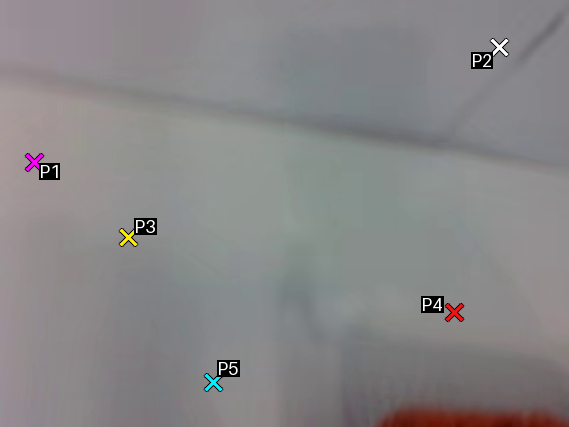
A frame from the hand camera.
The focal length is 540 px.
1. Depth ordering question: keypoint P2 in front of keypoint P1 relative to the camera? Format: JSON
{"value": false}
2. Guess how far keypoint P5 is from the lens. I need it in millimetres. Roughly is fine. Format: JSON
{"value_mm": 328}
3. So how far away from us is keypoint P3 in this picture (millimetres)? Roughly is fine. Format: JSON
{"value_mm": 355}
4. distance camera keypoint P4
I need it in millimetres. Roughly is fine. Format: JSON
{"value_mm": 425}
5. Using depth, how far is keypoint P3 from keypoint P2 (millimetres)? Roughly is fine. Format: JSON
{"value_mm": 304}
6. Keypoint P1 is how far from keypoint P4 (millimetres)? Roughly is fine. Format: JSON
{"value_mm": 323}
